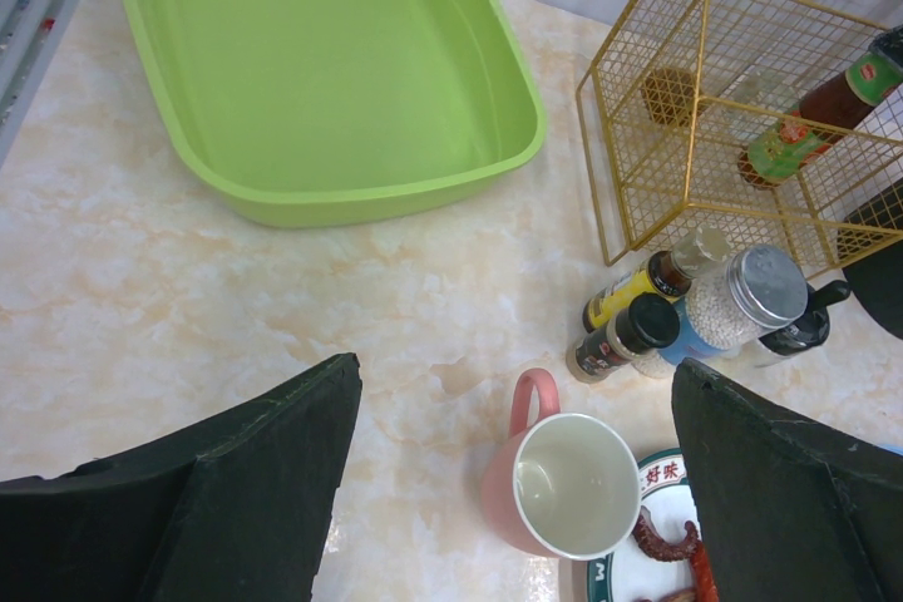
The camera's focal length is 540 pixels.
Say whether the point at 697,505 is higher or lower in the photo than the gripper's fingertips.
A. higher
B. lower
B.
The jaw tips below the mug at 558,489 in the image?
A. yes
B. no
B.
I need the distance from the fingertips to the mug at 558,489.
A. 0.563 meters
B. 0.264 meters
B.
